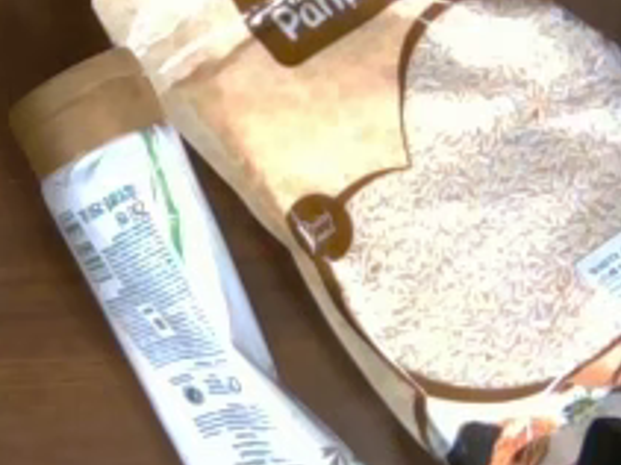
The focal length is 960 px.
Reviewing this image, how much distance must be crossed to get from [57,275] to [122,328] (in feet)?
0.137

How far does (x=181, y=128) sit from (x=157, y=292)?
0.217ft

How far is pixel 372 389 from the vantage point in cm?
35.7

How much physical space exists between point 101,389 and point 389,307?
0.104 metres

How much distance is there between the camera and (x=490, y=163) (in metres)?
0.348

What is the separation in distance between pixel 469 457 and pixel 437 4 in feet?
0.506

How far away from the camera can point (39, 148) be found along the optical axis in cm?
29.2

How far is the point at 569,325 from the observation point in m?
0.345

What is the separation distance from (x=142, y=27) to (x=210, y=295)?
9.9 centimetres

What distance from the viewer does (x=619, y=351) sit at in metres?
0.350

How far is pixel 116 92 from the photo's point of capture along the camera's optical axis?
29.0cm

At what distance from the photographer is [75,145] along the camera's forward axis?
11.32 inches

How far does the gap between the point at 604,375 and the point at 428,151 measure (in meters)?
0.093

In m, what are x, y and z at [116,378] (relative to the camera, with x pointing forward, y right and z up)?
(0.337, -0.069, -0.052)

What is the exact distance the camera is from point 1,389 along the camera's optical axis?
12.93 inches

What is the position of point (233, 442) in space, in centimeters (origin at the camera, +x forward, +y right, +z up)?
(31.3, -2.5, -6.7)

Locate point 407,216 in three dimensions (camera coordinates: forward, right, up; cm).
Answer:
(34.2, 3.1, 0.6)

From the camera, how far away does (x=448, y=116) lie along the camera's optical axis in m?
0.346
